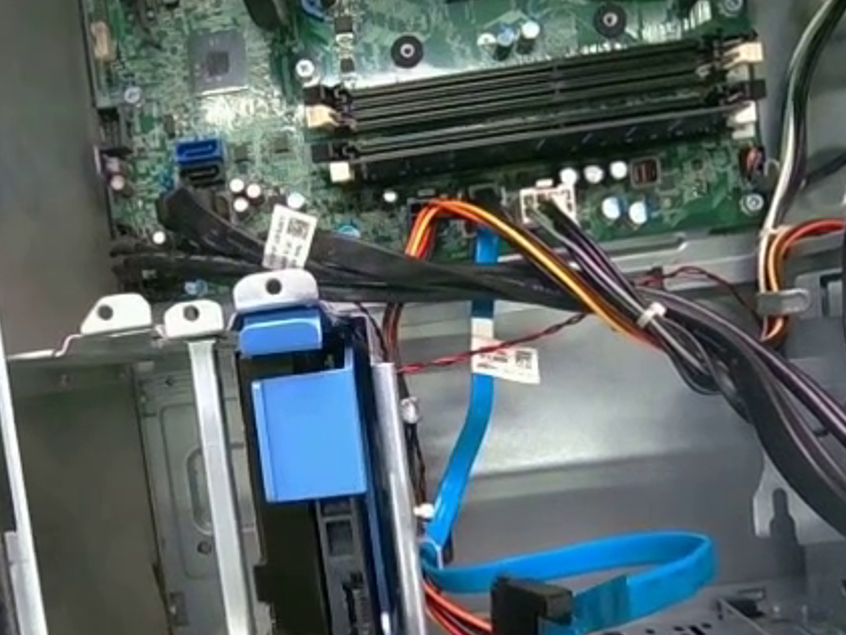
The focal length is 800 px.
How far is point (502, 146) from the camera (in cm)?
27.7
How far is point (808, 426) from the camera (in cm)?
20.9
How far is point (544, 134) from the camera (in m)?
0.278
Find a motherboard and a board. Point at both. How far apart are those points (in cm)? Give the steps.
Motherboard: at (347, 67), depth ≈ 29.8 cm
Board: at (196, 69), depth ≈ 30.2 cm
Offset in the image plane ≈ 5.7 cm
Depth offset = 30.2 - 29.8 = 0.4 cm
Total distance = √(offset in the image plane² + depth offset²) = √(5.7² + 0.4²) = 5.7 cm
